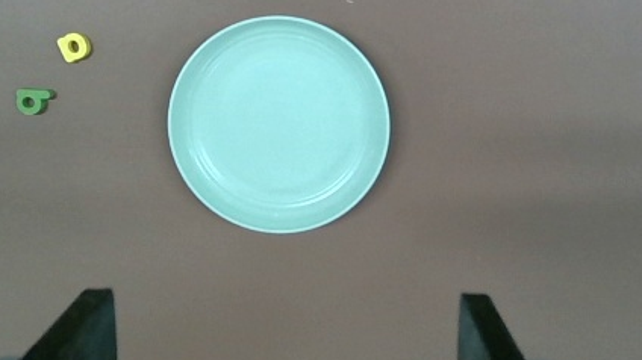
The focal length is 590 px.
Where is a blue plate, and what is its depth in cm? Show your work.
Position in the image: (277, 106)
Edge pixels: (168, 124), (389, 124)
Size in pixels = 389 − 168 = 221 px
True size ≈ 19.9 cm
Distance = focal length × true size ÷ size in pixels = 590 × 19.9 ÷ 221 = 53.1 cm
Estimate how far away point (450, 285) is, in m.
0.566
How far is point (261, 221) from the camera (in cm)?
54.4
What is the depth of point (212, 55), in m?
0.524
